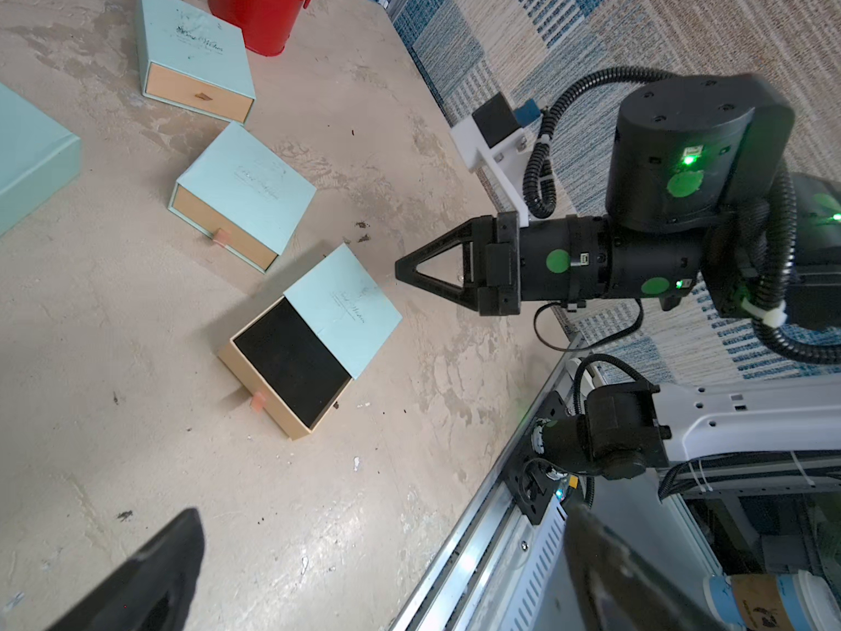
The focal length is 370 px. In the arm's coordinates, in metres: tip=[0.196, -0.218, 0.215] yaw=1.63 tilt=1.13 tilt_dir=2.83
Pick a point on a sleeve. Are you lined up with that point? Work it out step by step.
Sleeve: pixel (344, 305)
Going straight down, the gripper lands at: (196, 535)
Gap right in the image: about 0.073 m
Gap up in the image: about 0.165 m
Image right, in the arm's axes = (cos(yaw), sin(yaw)) = (cos(1.63), sin(1.63)) = (-0.059, 0.998)
Image up, in the arm's axes = (-sin(yaw), cos(yaw)) = (-0.998, -0.059)
Move = gap right * image right + gap up * image up = 0.073 * (-0.059, 0.998) + 0.165 * (-0.998, -0.059) = (-0.169, 0.063) m
Target = tip + move = (0.196, -0.218) + (-0.169, 0.063) = (0.027, -0.155) m
Distance to move = sqrt((-0.169)^2 + 0.063^2) = 0.180 m
Lined up (within 0.02 m)? 0.180 >= 0.02, so no
